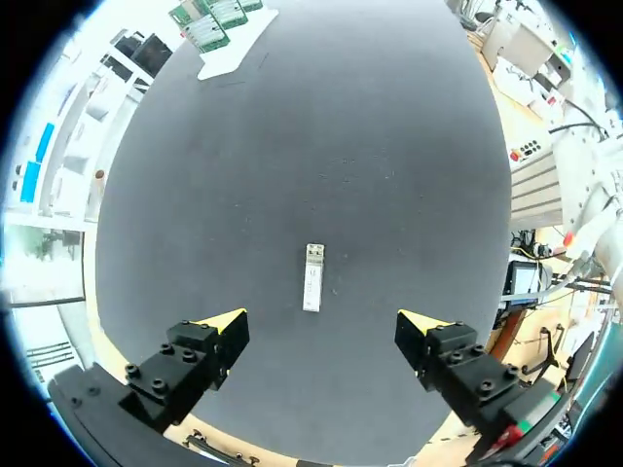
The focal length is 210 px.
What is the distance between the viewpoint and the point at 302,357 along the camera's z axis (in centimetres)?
16.4

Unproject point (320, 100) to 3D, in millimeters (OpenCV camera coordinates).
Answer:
(-1, -147, 184)

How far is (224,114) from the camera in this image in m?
0.20

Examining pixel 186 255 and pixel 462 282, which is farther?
pixel 186 255

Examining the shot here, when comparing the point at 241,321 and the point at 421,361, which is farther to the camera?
the point at 241,321

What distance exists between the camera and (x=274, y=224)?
0.586ft

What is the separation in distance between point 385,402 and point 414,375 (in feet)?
0.14

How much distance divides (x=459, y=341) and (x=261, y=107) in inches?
10.35

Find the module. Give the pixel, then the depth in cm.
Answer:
[311, 277], 16.5 cm

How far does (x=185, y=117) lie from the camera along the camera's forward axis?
0.21 metres

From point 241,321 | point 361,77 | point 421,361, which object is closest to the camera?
point 421,361

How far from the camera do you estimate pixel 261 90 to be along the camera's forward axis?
0.20 m

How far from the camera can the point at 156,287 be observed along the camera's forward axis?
0.624 feet

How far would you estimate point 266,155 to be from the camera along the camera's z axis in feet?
0.61

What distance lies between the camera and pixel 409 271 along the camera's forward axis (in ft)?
0.53

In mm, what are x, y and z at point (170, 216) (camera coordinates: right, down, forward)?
(-179, -26, 195)

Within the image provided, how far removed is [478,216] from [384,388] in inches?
7.52

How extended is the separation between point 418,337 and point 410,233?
0.338 ft
